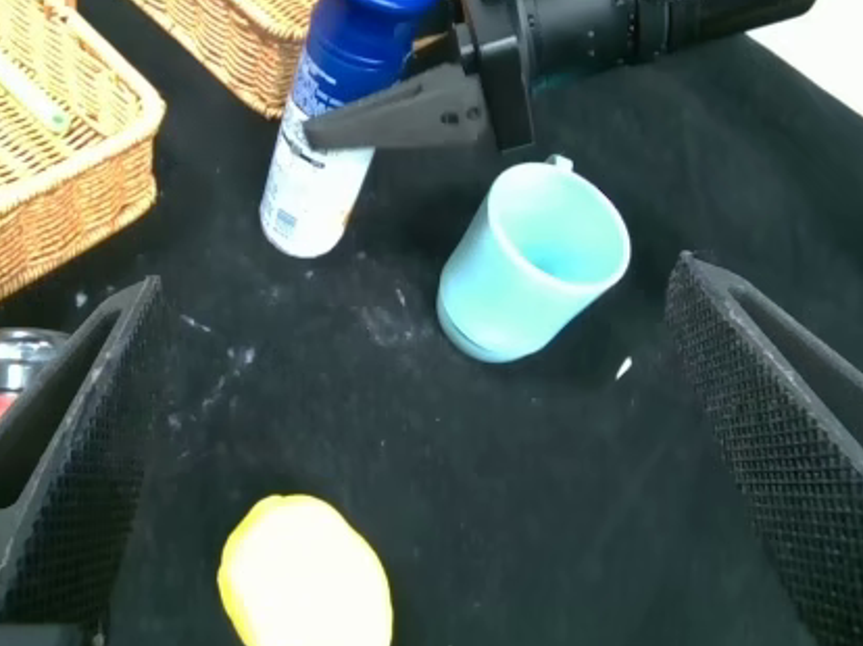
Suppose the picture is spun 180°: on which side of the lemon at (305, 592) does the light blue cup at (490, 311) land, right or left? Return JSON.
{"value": "left"}

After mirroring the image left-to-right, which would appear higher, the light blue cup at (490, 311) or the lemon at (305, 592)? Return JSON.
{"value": "the light blue cup"}

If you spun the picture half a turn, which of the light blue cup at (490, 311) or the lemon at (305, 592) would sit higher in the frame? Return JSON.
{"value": "the lemon"}

